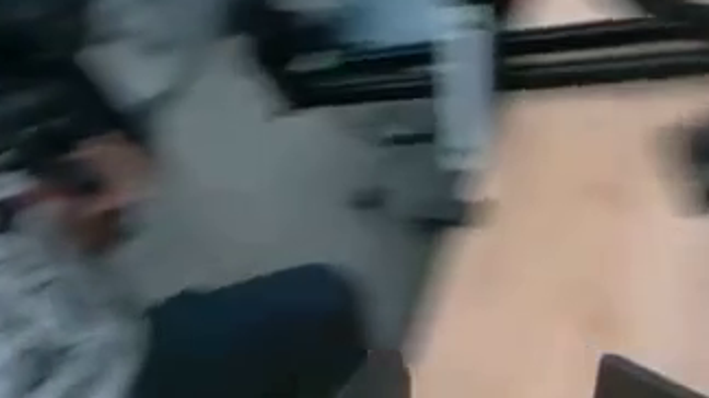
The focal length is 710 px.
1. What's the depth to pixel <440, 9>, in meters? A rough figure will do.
0.68 meters.
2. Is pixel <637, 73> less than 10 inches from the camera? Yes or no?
No.
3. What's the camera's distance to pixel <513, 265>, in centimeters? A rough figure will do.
59 centimeters.
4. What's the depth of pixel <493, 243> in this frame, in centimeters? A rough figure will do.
61 centimeters.
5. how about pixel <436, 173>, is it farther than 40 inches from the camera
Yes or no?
No.
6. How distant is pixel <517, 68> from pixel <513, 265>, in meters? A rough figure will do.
0.24 meters.
